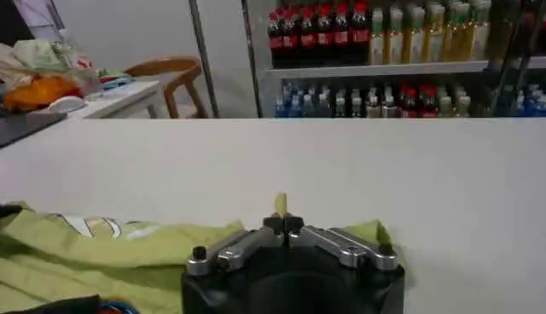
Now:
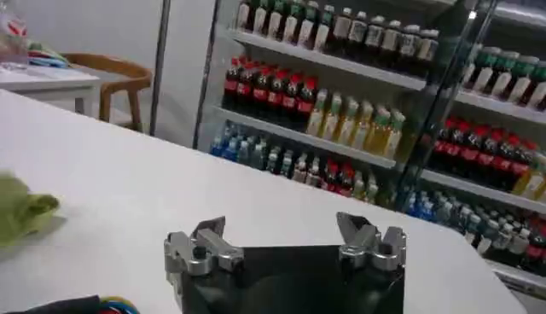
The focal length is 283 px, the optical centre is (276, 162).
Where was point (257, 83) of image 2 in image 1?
[302, 29]
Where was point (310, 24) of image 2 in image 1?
out of view
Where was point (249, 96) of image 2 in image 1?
[298, 47]
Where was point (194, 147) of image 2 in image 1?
[259, 116]
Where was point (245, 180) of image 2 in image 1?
[327, 133]
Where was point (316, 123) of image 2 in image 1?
[378, 49]
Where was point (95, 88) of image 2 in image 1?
[158, 92]
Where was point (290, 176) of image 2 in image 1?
[364, 115]
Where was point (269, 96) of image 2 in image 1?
[319, 39]
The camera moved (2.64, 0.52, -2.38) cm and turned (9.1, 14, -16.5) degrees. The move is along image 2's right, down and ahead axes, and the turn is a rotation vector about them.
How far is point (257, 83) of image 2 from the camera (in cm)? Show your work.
Same point in image 1: (302, 29)
Lens distortion: small
Without the rotation = (302, 29) rotated by (-9.1, -14, 16.5) degrees = (262, 83)
Parallax in x = 262 - 257 = 5 px, too small to triangulate
Estimated depth: about 131.3 cm
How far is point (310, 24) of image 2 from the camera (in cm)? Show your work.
Same point in image 1: out of view, so can't triangulate
Estimated depth: about 119.6 cm
